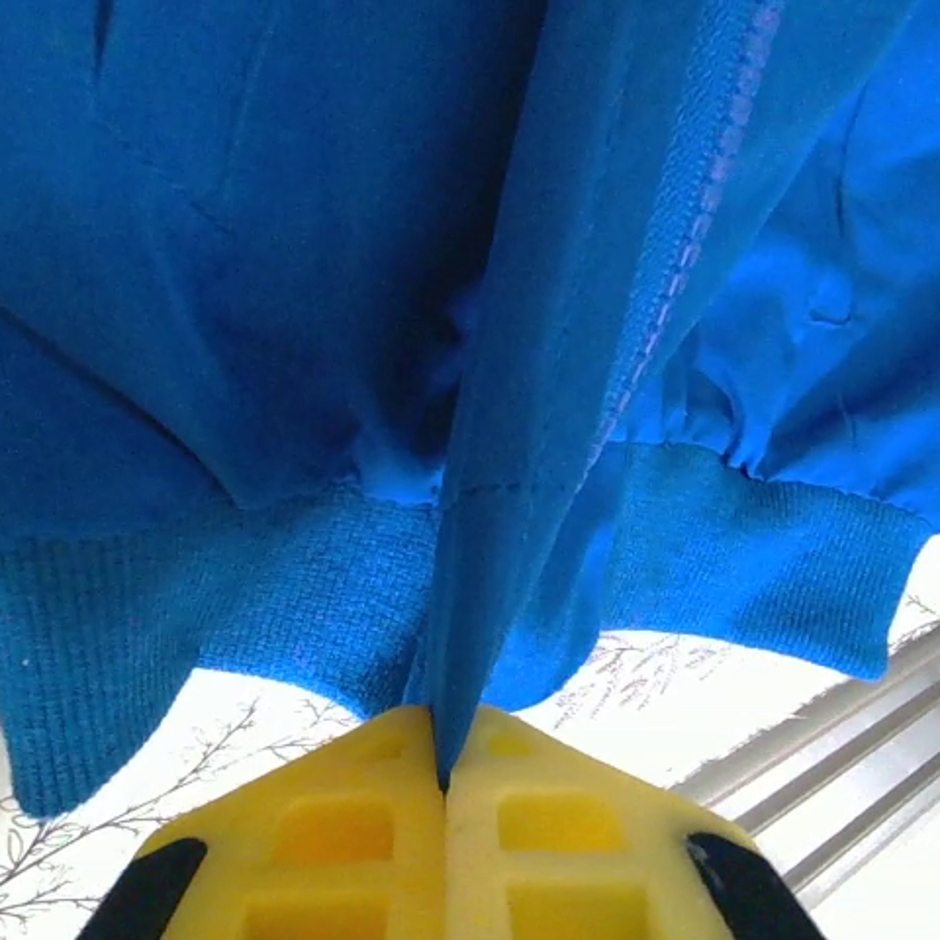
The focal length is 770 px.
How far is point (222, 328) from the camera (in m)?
0.117
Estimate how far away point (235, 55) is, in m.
0.104
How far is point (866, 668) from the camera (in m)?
0.197
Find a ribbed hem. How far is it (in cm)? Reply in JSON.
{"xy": [794, 568], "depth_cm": 19.3}
